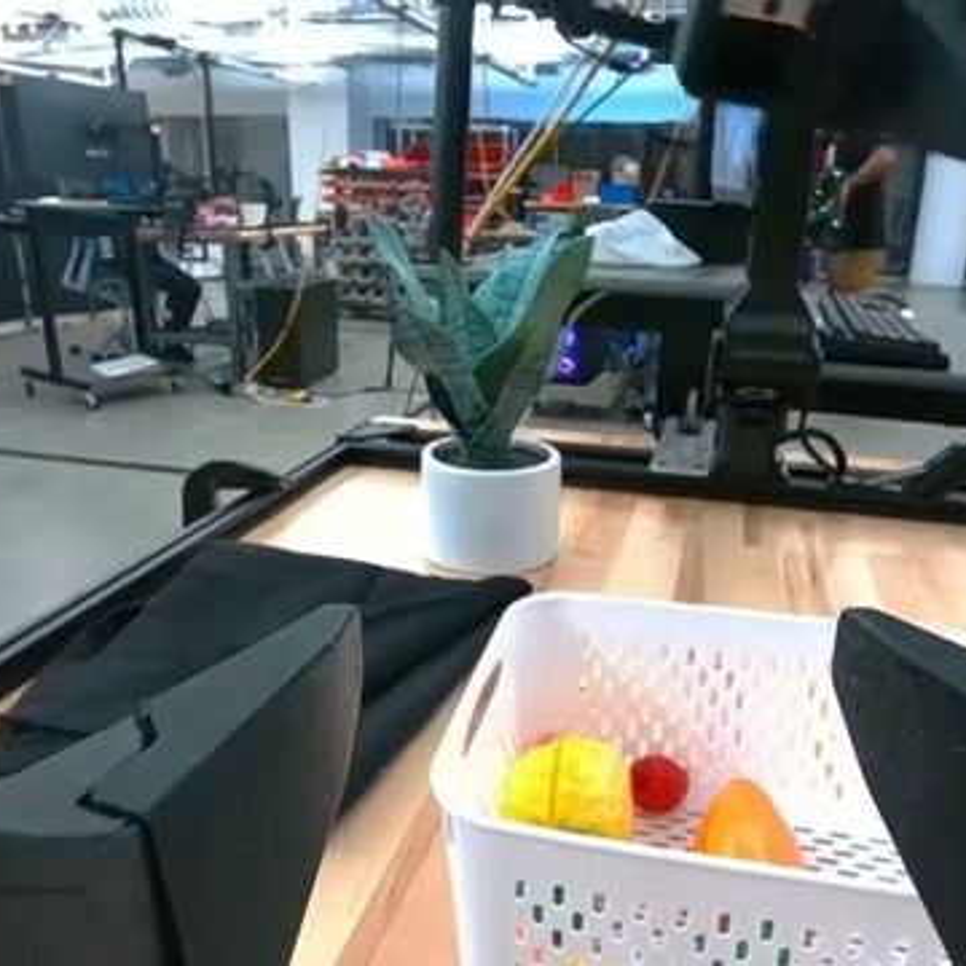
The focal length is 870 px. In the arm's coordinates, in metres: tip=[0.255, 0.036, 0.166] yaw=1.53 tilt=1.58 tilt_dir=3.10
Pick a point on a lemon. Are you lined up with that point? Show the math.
Lemon: pixel (570, 787)
Spot straight below the gripper: below the image
Error right in the image ≈ 0.012 m
Error up in the image ≈ 0.179 m
Image right, in the arm's axes = (cos(yaw), sin(yaw)) = (cos(1.53), sin(1.53)) = (0.041, 0.999)
Image up, in the arm's axes = (-sin(yaw), cos(yaw)) = (-0.999, 0.041)
Move = error right * image right + error up * image up = 0.012 * (0.041, 0.999) + 0.179 * (-0.999, 0.041) = (-0.178, 0.019) m
New position = tip + move = (0.255, 0.036) + (-0.178, 0.019) = (0.077, 0.055) m
Distance to move = sqrt((-0.178)^2 + 0.019^2) = 0.179 m
Lined up (within 0.02 m)? 0.179 >= 0.02, so no
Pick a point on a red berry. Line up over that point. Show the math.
Red berry: pixel (658, 782)
Spot straight below the gripper: below the image
Error right in the image ≈ 0.057 m
Error up in the image ≈ 0.233 m
Image right, in the arm's axes = (cos(yaw), sin(yaw)) = (cos(1.53), sin(1.53)) = (0.041, 0.999)
Image up, in the arm's axes = (-sin(yaw), cos(yaw)) = (-0.999, 0.041)
Move = error right * image right + error up * image up = 0.057 * (0.041, 0.999) + 0.233 * (-0.999, 0.041) = (-0.230, 0.066) m
New position = tip + move = (0.255, 0.036) + (-0.230, 0.066) = (0.025, 0.102) m
Distance to move = sqrt((-0.230)^2 + 0.066^2) = 0.239 m
Lined up to begin with (within 0.02 m)? 0.239 >= 0.02, so no
